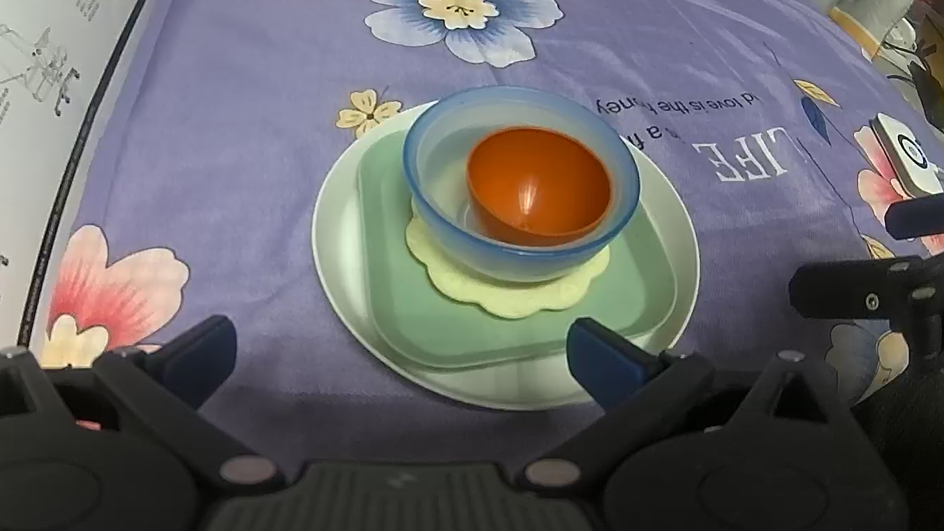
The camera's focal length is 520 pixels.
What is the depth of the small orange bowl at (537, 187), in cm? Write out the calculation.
Real size ≈ 6.5 cm
Opposite edges: (468, 186), (611, 186)
Apparent size = 611 - 468 = 143 px
Distance from the camera = focal length * real size / apparent size = 520 * 6.5 / 143 = 23.6 cm
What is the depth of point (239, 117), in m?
0.318
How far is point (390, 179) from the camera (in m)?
0.268
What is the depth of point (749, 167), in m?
0.300
